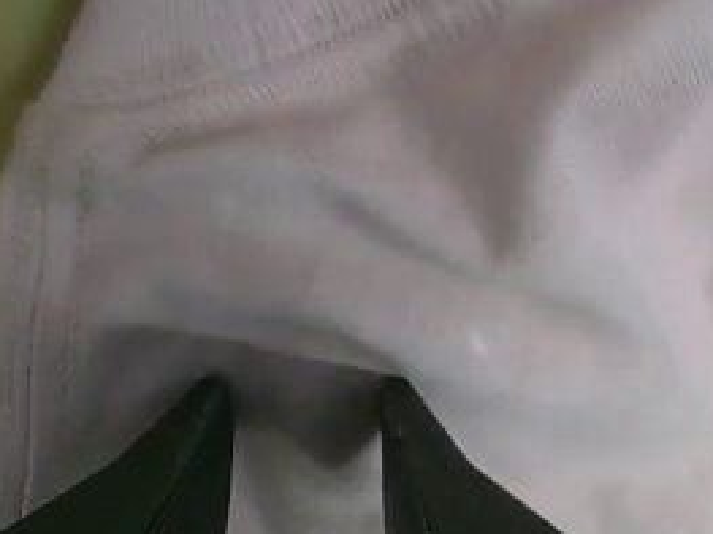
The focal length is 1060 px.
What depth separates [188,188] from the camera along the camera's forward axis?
0.138 m

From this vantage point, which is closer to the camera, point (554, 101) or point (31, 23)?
point (31, 23)

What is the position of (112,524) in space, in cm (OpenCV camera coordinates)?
(-2.1, 2.3, 9.3)

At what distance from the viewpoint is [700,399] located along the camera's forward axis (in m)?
0.183

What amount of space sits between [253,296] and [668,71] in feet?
0.232

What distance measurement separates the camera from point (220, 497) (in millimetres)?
138

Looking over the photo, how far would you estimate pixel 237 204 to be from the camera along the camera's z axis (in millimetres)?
141

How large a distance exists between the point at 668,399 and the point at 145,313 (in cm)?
9.0

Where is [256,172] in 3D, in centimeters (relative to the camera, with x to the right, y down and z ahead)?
(-1.3, -1.3, 14.0)

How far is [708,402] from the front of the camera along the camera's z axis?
0.185m

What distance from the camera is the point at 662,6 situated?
155 mm

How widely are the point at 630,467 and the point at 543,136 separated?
0.065m

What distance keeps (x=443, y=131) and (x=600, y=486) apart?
0.071 meters

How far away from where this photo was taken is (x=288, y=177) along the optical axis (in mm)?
142

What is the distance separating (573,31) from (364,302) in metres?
0.049

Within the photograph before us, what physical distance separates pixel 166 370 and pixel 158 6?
4.8cm

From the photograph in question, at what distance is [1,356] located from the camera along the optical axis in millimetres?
136

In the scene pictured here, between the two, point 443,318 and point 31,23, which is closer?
point 31,23

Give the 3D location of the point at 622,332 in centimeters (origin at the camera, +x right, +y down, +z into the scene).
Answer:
(4.2, 1.0, 16.8)

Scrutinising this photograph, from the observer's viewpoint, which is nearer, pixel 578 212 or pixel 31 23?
pixel 31 23

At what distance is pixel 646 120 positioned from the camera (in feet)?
0.526
